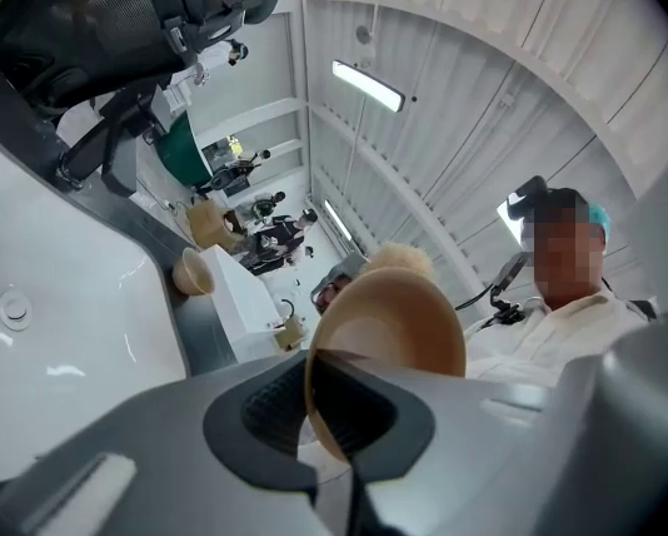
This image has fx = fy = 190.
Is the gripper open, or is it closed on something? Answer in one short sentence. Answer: The gripper is closed on the rim of a tan bowl-like container.
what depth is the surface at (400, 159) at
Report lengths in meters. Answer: 2.22
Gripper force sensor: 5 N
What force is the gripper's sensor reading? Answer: 5 N
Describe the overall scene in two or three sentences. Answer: A gripper holds a tan, bowl-like container beside a glossy white basin with a dark surround. A person in a light top, with their face blurred out, is close by on the right. Several other people are in the background of a large room with a white ribbed ceiling and long bright lights.
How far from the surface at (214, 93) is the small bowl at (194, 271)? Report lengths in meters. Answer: 3.51
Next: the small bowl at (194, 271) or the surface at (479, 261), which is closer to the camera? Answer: small bowl at (194, 271)
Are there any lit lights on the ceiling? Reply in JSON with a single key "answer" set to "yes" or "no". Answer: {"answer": "yes"}
